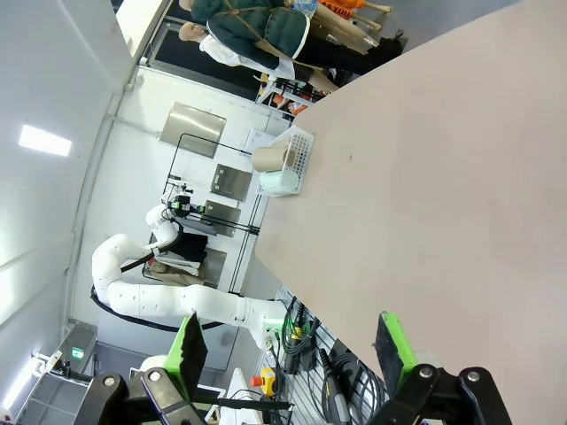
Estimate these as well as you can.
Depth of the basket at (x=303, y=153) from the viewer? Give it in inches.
38.3 inches
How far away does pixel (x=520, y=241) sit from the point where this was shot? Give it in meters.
0.283 meters
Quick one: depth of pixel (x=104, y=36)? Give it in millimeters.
2504 millimeters
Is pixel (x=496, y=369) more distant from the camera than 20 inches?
No
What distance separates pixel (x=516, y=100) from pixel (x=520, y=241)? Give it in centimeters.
18.3 centimeters
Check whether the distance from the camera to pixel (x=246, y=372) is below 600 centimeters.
Yes
